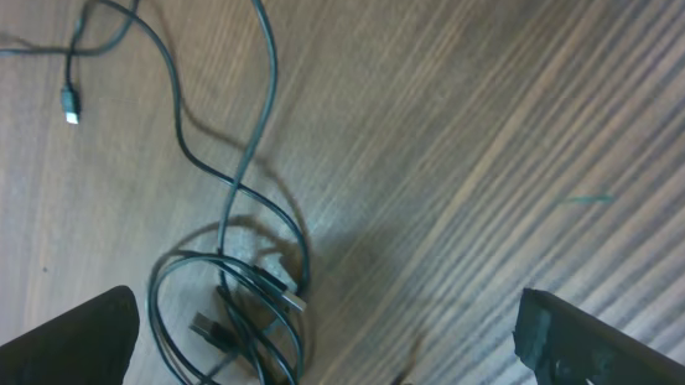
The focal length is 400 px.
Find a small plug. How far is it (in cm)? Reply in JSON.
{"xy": [71, 102], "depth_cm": 27.5}
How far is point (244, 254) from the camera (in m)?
0.228
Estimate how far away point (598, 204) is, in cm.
13.9
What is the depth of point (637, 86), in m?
0.128
